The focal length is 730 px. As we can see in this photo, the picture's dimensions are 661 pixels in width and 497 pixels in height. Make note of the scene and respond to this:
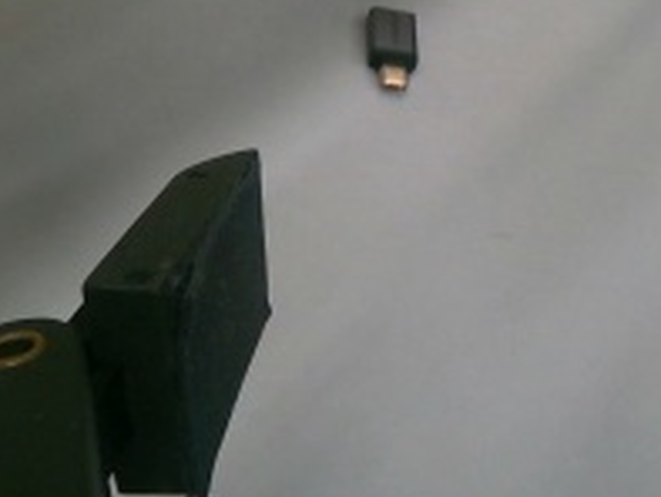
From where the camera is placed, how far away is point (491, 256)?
19.6cm

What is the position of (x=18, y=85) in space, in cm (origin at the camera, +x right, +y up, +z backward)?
(-7.7, 4.1, -18.7)

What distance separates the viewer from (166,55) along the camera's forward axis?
0.199 meters

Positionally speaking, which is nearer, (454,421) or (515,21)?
(454,421)

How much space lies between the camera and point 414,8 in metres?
0.227

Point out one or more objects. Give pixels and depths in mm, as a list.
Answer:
- small black adapter (390, 41): 208 mm

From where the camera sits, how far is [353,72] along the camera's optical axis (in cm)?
21.1

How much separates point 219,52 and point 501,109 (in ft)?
0.280

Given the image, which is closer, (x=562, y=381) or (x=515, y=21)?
(x=562, y=381)

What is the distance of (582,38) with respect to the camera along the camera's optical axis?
0.239 meters

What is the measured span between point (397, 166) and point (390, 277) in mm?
33

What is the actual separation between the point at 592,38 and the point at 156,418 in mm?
215

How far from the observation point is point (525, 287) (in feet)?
0.638

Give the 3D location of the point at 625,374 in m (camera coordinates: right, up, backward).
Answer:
(0.079, -0.034, -0.190)

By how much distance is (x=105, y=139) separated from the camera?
0.610 ft

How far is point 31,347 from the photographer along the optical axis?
0.074m

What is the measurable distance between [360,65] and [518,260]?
0.240ft

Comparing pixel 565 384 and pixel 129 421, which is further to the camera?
pixel 565 384
